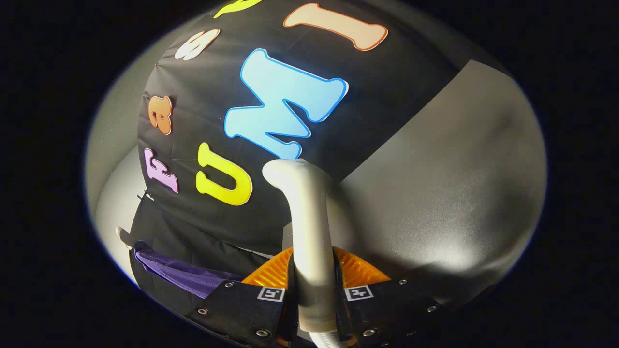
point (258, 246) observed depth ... 0.86 meters
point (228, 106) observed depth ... 0.39 meters
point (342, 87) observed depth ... 0.34 meters
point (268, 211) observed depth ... 0.66 meters
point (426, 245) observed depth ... 0.10 meters
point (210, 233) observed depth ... 0.84 meters
